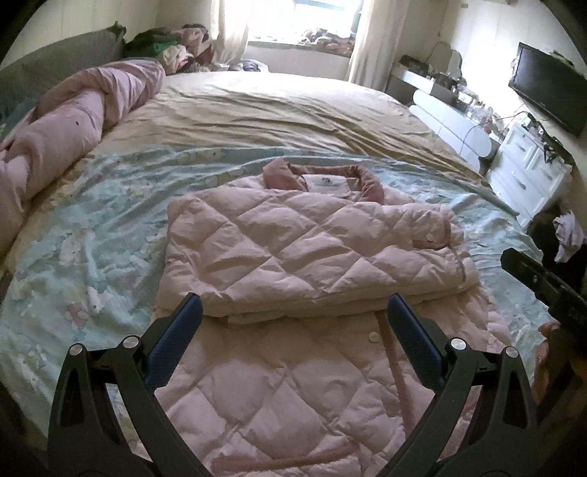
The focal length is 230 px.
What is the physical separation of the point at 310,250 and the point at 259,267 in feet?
0.20

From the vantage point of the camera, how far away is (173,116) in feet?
2.17

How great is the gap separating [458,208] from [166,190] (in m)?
0.71

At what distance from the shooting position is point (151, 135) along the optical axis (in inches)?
21.98

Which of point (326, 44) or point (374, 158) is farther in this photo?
point (326, 44)

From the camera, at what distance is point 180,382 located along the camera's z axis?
0.17 metres

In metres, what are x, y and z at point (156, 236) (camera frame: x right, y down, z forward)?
(-0.232, 0.003, 0.334)

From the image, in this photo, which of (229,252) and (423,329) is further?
(229,252)

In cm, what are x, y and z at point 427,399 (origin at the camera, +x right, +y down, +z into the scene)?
(16.1, 19.8, 17.9)

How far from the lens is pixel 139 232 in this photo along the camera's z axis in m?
0.33

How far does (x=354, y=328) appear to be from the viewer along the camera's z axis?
24.9 centimetres

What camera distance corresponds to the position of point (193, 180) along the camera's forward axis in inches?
16.91

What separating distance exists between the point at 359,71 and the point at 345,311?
276.4cm

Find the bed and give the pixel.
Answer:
(92, 228)

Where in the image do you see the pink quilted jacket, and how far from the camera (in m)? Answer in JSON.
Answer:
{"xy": [312, 250], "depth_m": 0.259}

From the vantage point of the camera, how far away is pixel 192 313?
0.09m

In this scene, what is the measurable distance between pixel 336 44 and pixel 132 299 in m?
2.94

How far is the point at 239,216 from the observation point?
0.929 ft

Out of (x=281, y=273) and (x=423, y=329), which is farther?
(x=281, y=273)
